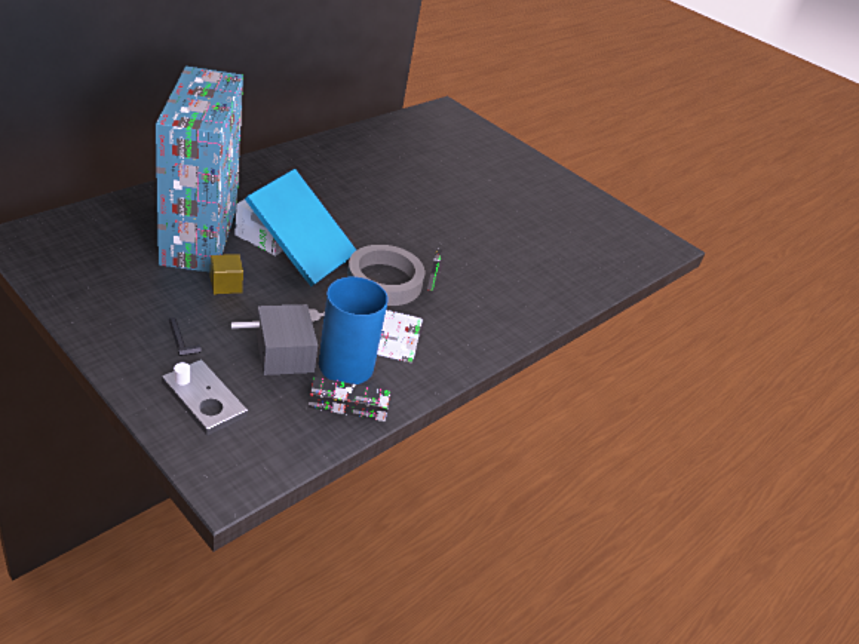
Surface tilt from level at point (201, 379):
1 degree
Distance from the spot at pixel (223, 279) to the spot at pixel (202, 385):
17.3 cm
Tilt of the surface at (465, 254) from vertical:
90 degrees
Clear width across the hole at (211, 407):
2.5 cm
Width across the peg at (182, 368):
1.7 cm
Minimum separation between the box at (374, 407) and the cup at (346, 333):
1.8 cm
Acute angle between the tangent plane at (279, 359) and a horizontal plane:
90 degrees
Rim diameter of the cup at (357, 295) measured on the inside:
6.5 cm
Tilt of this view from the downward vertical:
51 degrees
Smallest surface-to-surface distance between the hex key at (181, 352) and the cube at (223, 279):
6.8 cm
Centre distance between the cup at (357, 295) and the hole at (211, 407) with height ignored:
17.6 cm
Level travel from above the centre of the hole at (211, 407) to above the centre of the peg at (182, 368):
5.2 cm
